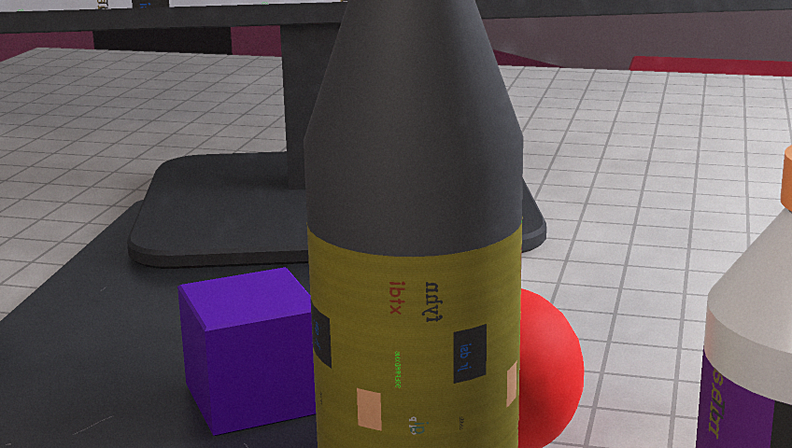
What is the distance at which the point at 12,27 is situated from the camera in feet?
2.100

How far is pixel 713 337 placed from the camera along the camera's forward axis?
320mm

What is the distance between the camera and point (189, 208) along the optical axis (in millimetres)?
664

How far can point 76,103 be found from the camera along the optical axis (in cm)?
93.8

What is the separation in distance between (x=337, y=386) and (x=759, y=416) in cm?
11.2

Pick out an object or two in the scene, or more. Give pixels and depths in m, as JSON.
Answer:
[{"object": "block", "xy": [248, 349], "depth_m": 0.444}]

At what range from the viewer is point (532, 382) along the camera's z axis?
1.317ft

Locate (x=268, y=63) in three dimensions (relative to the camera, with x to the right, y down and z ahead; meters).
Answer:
(-0.112, -0.140, 1.055)

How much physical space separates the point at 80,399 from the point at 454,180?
0.240 metres

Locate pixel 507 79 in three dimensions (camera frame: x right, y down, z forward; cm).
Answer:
(9.1, -11.8, 98.3)

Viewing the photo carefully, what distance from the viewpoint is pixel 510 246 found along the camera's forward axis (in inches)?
12.71

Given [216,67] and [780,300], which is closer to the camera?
[780,300]

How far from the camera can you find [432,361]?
31.9 cm

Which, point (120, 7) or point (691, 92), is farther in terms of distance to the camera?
point (691, 92)

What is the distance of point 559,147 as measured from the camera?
0.800 metres

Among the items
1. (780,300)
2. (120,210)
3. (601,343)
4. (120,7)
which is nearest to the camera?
(780,300)

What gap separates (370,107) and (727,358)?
113 mm

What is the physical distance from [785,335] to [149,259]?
37.9cm
